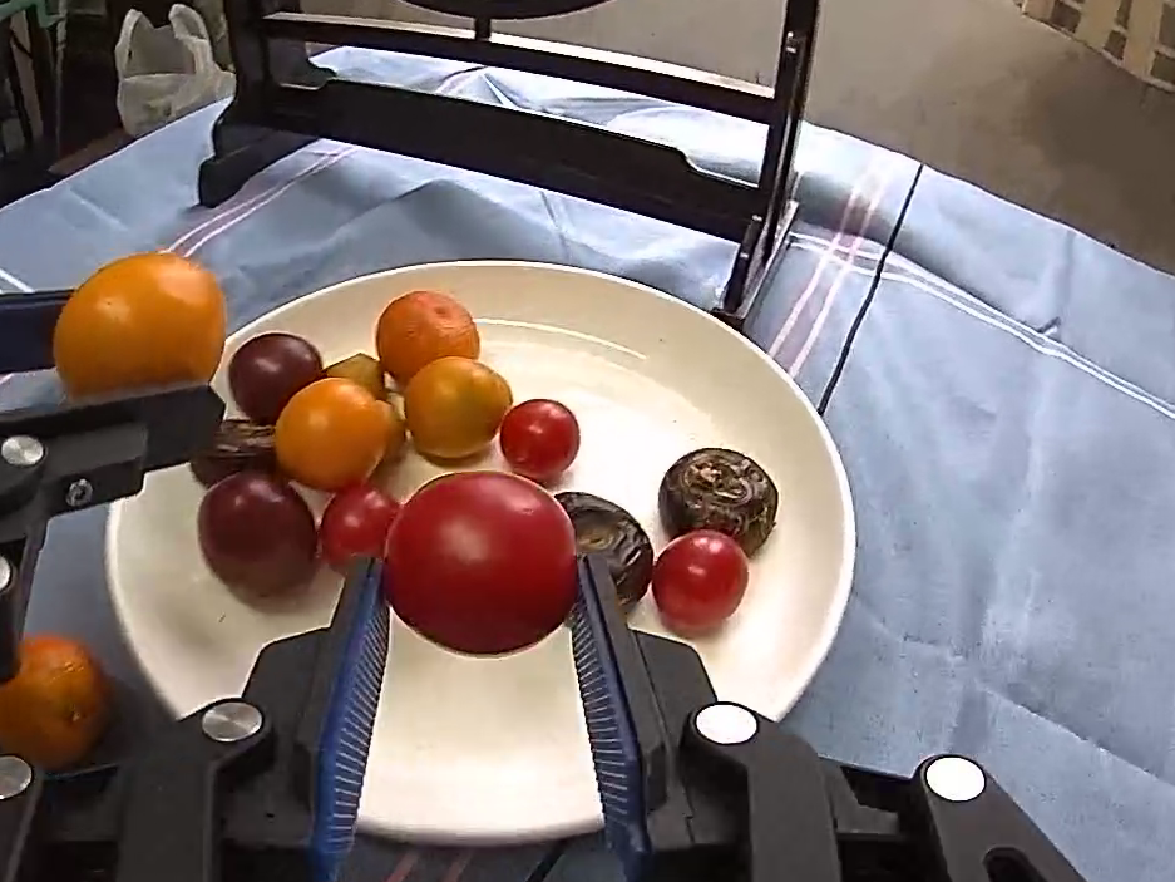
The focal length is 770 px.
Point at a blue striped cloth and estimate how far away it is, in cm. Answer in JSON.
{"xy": [1120, 590], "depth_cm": 23.1}
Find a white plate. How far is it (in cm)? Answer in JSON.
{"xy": [479, 748], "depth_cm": 20.7}
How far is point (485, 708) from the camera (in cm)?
21.8
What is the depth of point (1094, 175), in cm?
73.6
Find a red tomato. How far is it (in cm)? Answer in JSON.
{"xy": [479, 550], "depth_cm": 11.1}
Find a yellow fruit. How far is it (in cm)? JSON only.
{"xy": [459, 403], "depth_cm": 28.1}
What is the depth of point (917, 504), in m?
0.279
